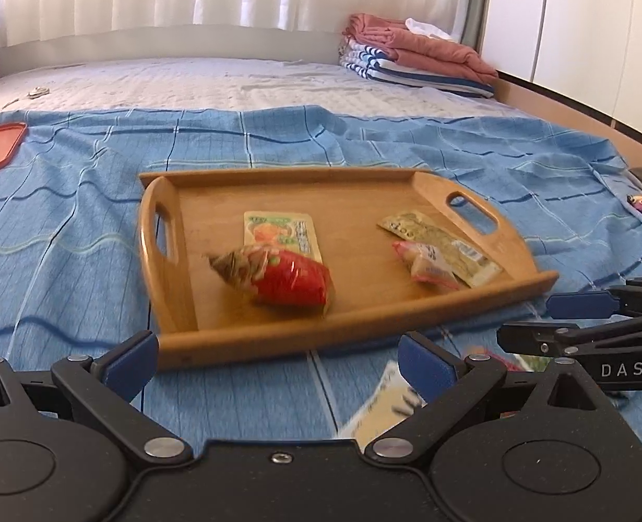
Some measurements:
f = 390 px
Locate a green-and-gold packet and estimate the distance from the camera (centimeters).
x=284, y=233, 34.8 centimetres
Nearer to camera: pixel x=334, y=31, or the wooden tray at x=367, y=204?
wooden tray at x=367, y=204
The red snack bag at x=289, y=280 is how far from pixel x=500, y=101? Report lengths in centimeters.
155.0
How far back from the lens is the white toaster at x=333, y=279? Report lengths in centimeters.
No white toaster in this image.
How far off is the small pink packet from whoever took this picture? Report lengths in centimeters.
30.5
